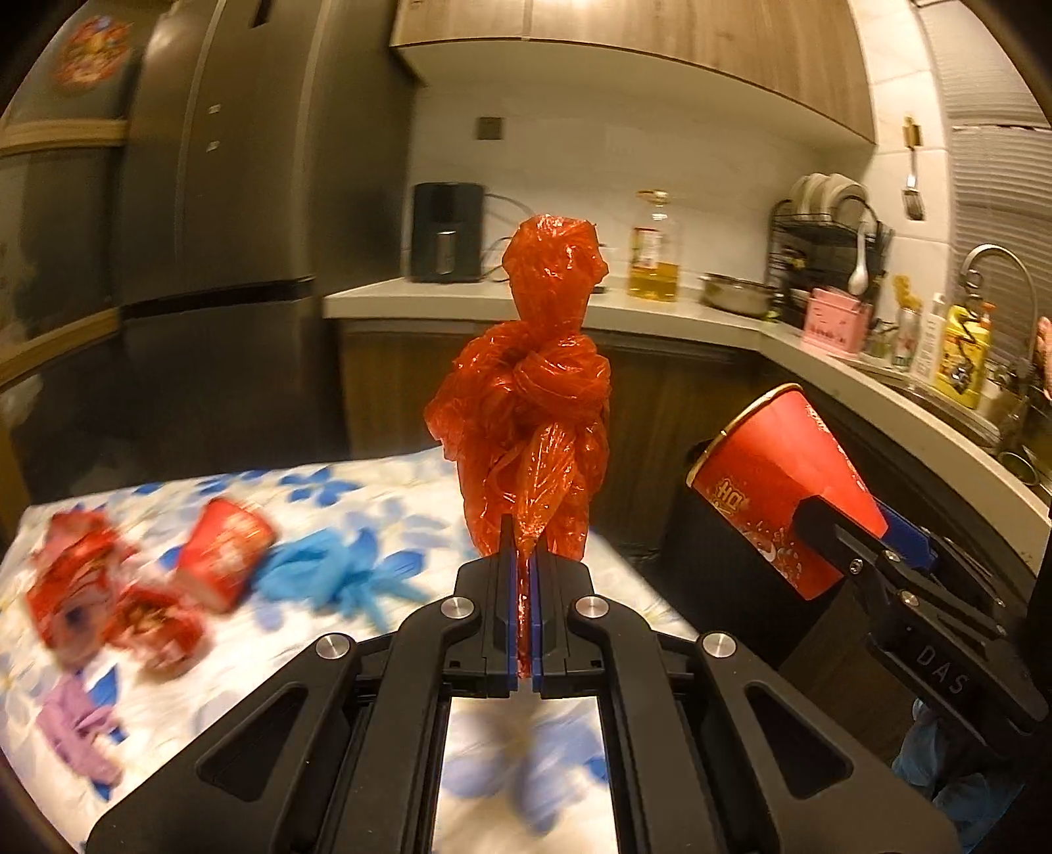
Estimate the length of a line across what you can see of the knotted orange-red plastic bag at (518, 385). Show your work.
True span ≈ 5.7 cm
Opposite edges: (443, 383), (609, 388)
Apparent span = √((609 − 443)² + (388 − 383)²) = 166 px
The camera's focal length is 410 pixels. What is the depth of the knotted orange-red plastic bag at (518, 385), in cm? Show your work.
Depth = focal length × true span / apparent span = 410 × 5.7 / 166 = 14.1 cm
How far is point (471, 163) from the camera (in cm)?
113.6
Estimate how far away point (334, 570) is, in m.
0.252
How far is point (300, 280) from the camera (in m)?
0.693
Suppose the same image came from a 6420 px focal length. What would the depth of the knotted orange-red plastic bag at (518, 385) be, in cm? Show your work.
Depth = focal length × true span / apparent span = 6420 × 5.7 / 166 = 220.4 cm
